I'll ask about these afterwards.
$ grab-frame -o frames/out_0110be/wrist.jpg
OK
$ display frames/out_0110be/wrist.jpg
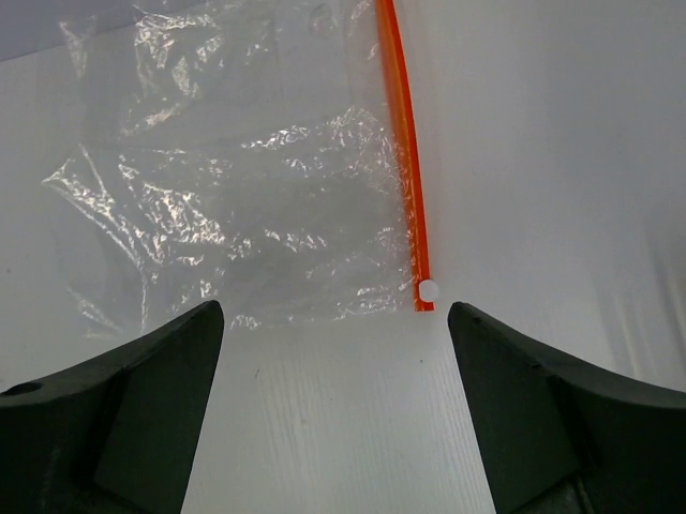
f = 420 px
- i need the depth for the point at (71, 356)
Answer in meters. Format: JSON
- {"answer_m": 0.338}
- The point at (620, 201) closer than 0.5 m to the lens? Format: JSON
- {"answer": true}
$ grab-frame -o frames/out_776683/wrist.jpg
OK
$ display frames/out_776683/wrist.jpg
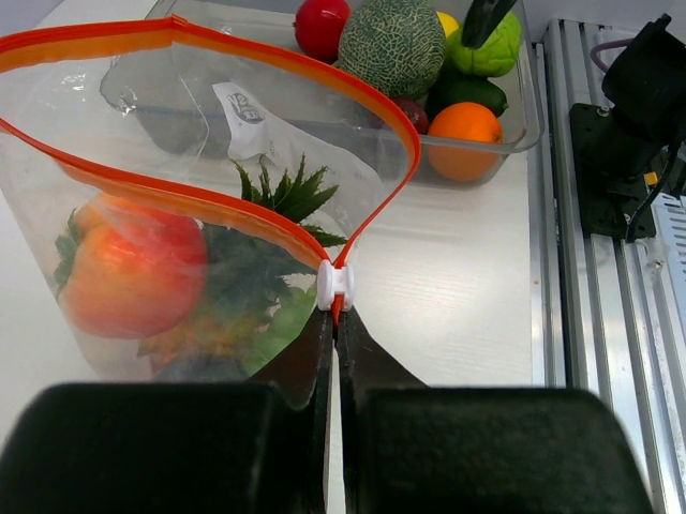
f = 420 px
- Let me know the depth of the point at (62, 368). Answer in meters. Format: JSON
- {"answer_m": 0.342}
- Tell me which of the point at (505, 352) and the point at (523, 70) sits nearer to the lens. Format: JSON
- {"answer": "point at (505, 352)"}
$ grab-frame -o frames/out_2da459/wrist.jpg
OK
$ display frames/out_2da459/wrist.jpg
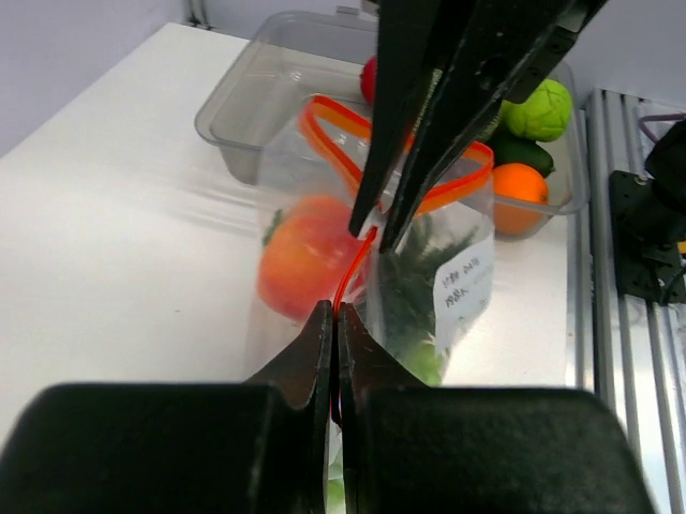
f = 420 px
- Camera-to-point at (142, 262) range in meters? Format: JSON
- {"answer_m": 0.447}
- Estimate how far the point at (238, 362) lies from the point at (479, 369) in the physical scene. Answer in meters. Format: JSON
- {"answer_m": 0.228}
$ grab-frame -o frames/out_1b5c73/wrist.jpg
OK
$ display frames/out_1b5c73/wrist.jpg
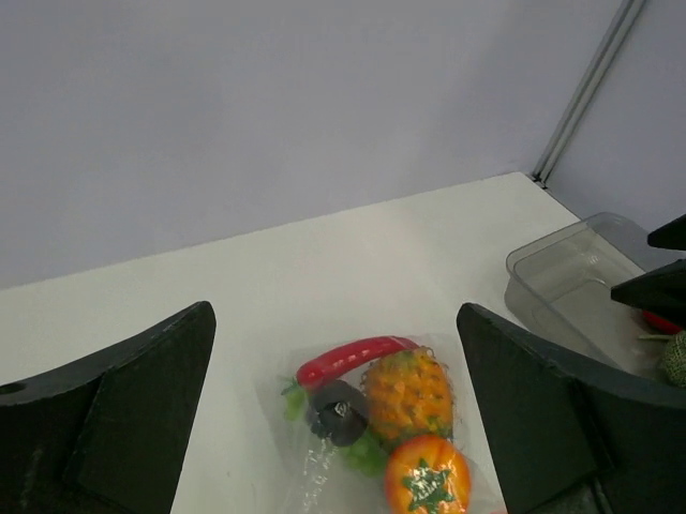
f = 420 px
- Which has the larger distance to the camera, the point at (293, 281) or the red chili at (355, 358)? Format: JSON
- {"answer": "point at (293, 281)"}
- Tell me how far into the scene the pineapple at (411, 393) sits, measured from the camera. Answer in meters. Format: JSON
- {"answer_m": 0.432}
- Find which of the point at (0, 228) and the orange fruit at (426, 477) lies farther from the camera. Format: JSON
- {"answer": "point at (0, 228)"}
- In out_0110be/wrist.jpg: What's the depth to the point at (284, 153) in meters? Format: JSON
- {"answer_m": 0.326}
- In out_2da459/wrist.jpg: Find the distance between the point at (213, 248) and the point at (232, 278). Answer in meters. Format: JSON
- {"answer_m": 0.046}
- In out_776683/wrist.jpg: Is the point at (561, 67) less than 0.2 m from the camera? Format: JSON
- {"answer": false}
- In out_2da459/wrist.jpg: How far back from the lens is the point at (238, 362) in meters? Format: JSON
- {"answer_m": 0.389}
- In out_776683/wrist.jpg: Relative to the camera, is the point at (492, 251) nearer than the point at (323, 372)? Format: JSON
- {"answer": false}
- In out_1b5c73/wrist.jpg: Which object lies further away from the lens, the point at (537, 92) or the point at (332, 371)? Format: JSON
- {"answer": "point at (537, 92)"}
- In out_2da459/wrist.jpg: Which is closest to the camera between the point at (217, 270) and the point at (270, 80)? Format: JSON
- {"answer": "point at (217, 270)"}
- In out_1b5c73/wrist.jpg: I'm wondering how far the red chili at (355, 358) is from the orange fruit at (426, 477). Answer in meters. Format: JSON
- {"answer_m": 0.139}
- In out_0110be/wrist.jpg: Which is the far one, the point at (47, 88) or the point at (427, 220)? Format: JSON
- {"answer": "point at (47, 88)"}
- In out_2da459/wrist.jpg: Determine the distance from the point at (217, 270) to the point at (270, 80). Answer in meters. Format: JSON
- {"answer_m": 0.317}
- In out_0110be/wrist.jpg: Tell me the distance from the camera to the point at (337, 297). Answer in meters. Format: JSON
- {"answer_m": 0.314}
